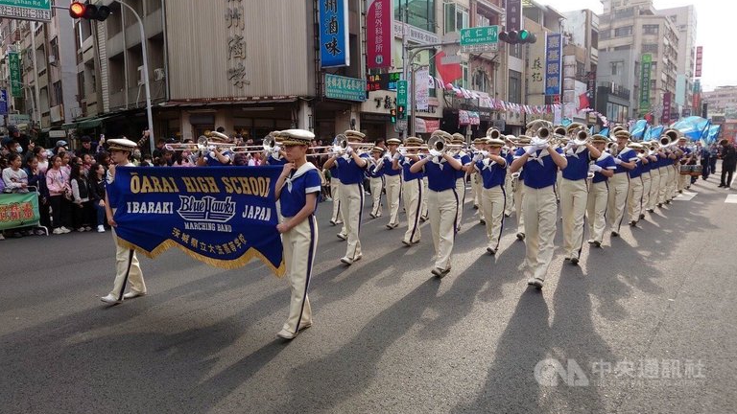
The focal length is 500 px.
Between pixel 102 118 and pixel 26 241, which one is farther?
pixel 102 118

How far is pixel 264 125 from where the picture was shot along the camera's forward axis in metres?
23.9

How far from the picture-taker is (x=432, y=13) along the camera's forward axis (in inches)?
1145

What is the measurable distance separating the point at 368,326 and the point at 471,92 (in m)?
26.8

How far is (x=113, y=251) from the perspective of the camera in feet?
29.7

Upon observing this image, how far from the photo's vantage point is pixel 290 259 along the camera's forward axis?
4.88 meters

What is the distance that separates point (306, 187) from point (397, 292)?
2.17m

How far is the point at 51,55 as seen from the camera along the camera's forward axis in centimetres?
3949

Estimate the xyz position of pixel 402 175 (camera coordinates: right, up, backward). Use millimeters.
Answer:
(788, 720, -11522)

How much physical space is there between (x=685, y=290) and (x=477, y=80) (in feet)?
99.8

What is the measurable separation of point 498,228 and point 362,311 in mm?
4084

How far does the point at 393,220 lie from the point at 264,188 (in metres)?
6.44

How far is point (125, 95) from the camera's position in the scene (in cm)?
2875

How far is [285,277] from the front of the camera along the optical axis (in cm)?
676

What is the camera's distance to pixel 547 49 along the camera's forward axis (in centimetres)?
4248

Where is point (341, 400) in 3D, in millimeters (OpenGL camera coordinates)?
(-195, -1381, -3550)

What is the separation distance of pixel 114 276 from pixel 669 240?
31.8 feet

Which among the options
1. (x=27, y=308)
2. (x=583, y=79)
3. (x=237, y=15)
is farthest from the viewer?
(x=583, y=79)

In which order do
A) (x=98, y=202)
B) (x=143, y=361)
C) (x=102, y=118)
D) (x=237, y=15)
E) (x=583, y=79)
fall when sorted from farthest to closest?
(x=583, y=79) → (x=102, y=118) → (x=237, y=15) → (x=98, y=202) → (x=143, y=361)

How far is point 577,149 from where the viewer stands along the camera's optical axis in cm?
752

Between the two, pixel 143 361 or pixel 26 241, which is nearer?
pixel 143 361

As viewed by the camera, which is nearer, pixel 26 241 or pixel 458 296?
pixel 458 296

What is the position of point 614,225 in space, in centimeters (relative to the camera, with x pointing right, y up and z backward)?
(486, -37, -984)
